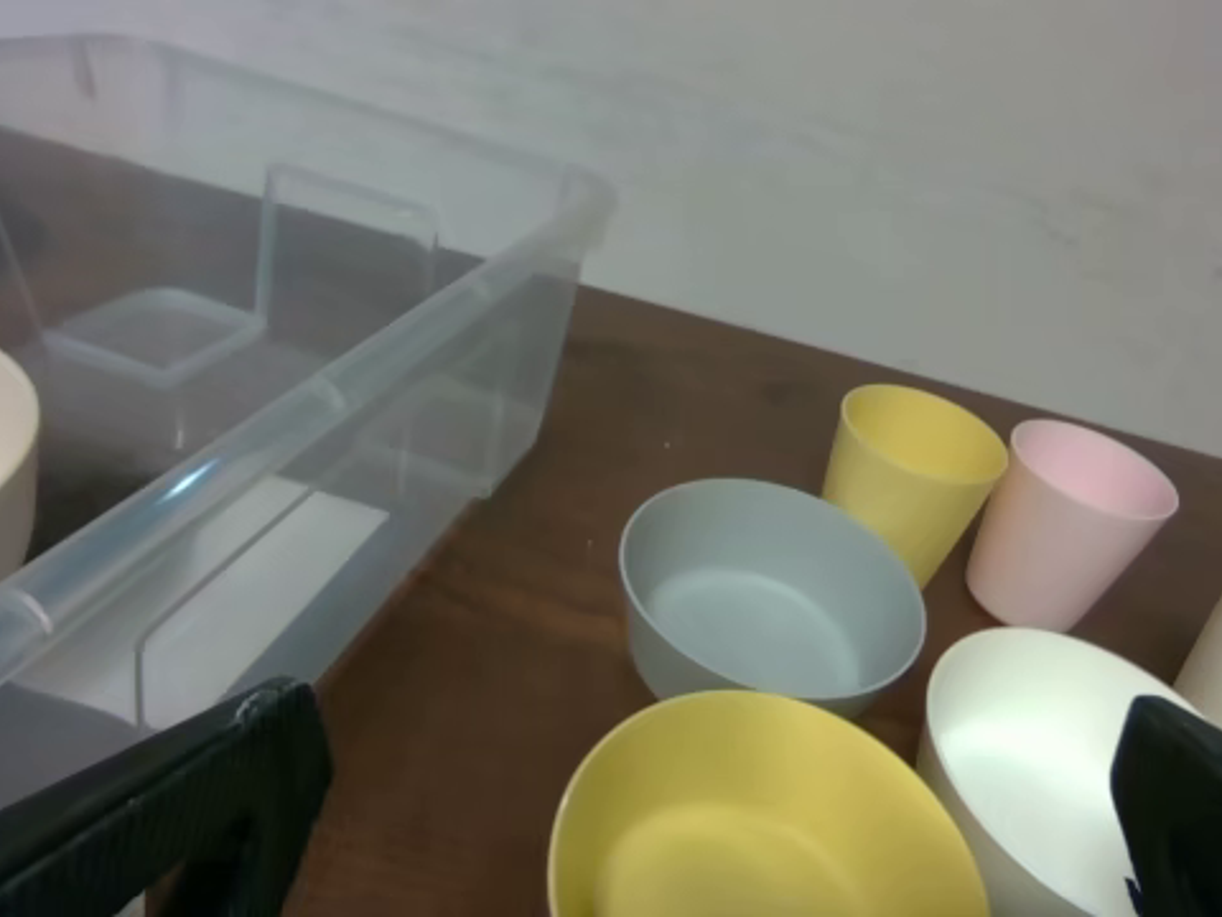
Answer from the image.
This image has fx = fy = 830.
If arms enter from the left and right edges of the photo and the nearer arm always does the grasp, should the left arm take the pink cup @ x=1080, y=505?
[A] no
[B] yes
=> [A]
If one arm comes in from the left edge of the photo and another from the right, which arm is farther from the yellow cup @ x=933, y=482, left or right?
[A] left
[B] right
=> [A]
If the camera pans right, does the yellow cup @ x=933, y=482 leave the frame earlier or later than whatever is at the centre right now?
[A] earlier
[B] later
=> [B]
